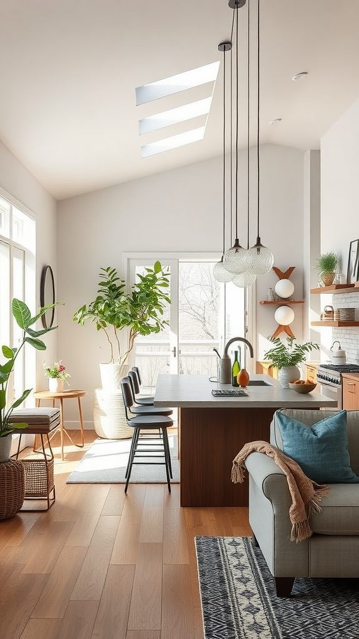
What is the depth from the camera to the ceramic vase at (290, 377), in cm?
441.0
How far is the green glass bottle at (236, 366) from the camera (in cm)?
468.4
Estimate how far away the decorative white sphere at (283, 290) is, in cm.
721.9
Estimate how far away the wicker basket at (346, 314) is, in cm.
580.9
